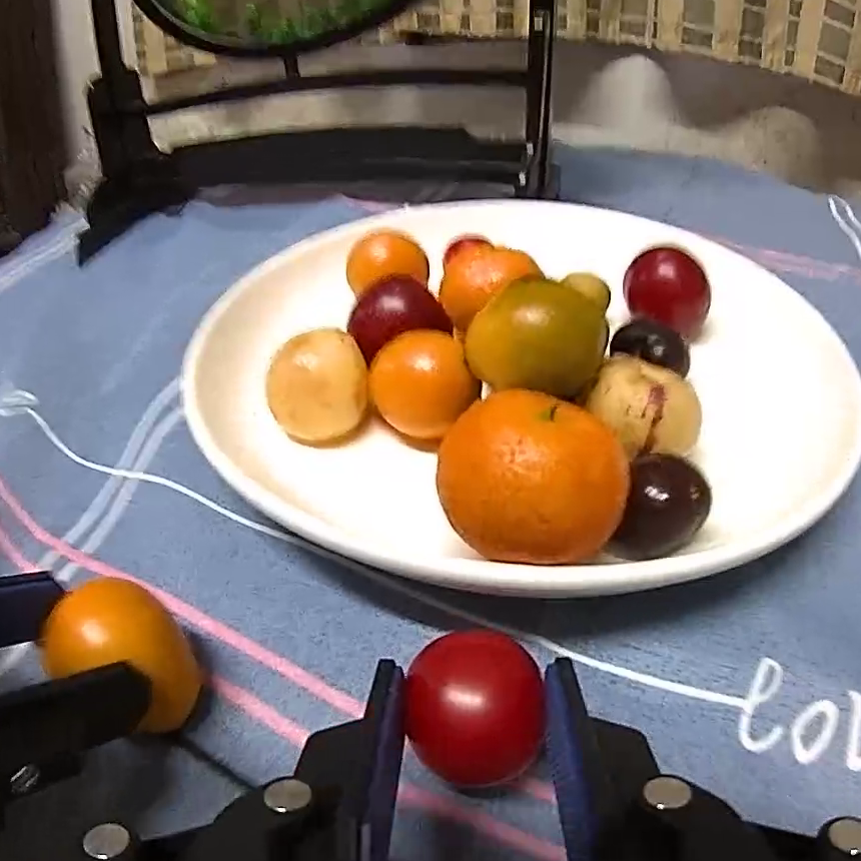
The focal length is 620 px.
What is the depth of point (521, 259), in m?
0.23
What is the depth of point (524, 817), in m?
0.13
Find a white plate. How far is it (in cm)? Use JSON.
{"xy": [778, 385], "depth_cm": 21.9}
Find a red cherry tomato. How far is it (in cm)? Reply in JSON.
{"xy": [473, 698], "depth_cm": 11.7}
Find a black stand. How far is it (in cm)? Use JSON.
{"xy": [144, 178], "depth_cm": 39.7}
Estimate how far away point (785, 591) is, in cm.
16.6
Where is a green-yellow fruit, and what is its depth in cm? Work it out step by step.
Location: (539, 336)
Opposite edges: (470, 329), (606, 345)
Size in the image = √((606 - 470)² + (345 - 329)²) = 137 px
Actual size ≈ 4.0 cm
Depth = focal length × actual size / size in the image = 620 × 4.0 / 137 = 18.1 cm
